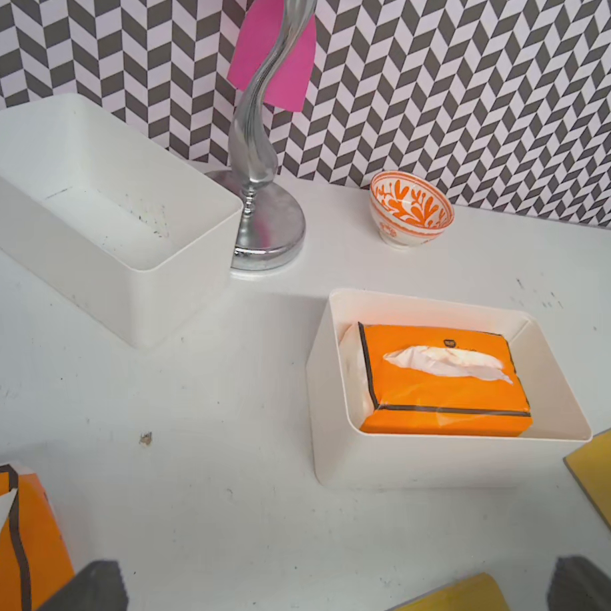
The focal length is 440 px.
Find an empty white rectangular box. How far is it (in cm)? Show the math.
Location: (177, 303)
Edge pixels: (35, 275), (138, 131)
Apparent size = sqrt((138 - 35)**2 + (275 - 131)**2) = 177 px
Actual size ~ 16.6 cm
Distance from the camera = focal length * actual size / apparent size = 440 * 16.6 / 177 = 41.3 cm
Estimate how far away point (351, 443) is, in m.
0.315
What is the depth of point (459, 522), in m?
0.384
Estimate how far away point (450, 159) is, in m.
0.699
